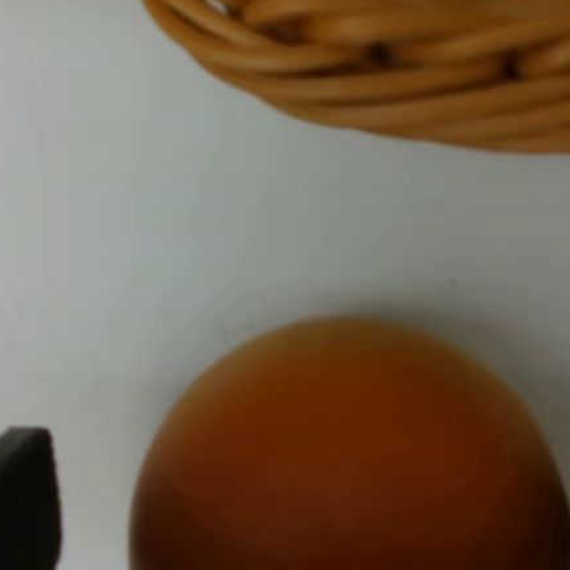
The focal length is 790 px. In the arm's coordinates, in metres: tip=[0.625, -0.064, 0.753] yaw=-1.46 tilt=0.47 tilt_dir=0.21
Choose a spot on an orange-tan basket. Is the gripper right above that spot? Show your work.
Orange-tan basket: at (494, 46)
Spot straight below the gripper: (327, 464)
Error right in the image ≈ 0.019 m
Error up in the image ≈ 0.052 m
Image right, in the arm's axes = (cos(yaw), sin(yaw)) = (cos(-1.46), sin(-1.46)) = (0.111, -0.994)
Image up, in the arm's axes = (-sin(yaw), cos(yaw)) = (0.994, 0.111)
Move = error right * image right + error up * image up = 0.019 * (0.111, -0.994) + 0.052 * (0.994, 0.111) = (0.054, -0.013) m
Goal = tip + move = (0.625, -0.064) + (0.054, -0.013) = (0.679, -0.077) m
Length of the move = sqrt(0.054^2 + (-0.013)^2) = 0.056 m
Lined up (within 0.02 m)? 0.056 >= 0.02, so no
